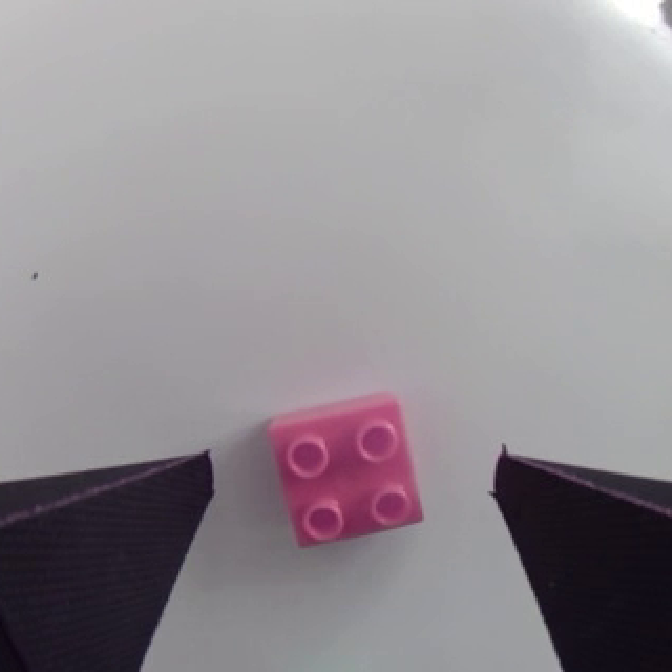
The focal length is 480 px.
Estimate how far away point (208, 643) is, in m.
0.124
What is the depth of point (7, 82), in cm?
11.8
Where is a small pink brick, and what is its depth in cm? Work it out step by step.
Location: (341, 444)
Opposite edges: (283, 483), (410, 456)
Span in pixels = √((410 − 283)² + (483 − 456)²) = 130 px
Physical span ≈ 3.0 cm
Distance = focal length × physical span / span in pixels = 480 × 3.0 / 130 = 11.1 cm
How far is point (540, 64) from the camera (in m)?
0.130
